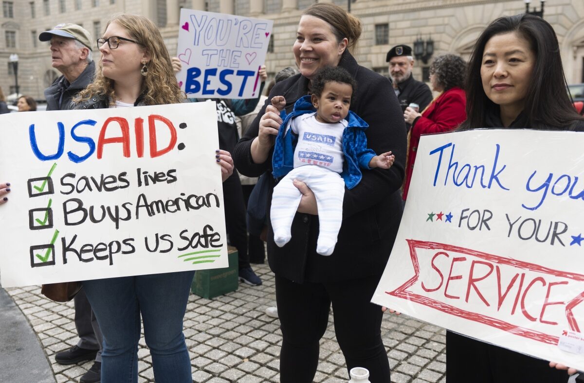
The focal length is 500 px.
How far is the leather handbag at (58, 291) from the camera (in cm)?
225.0
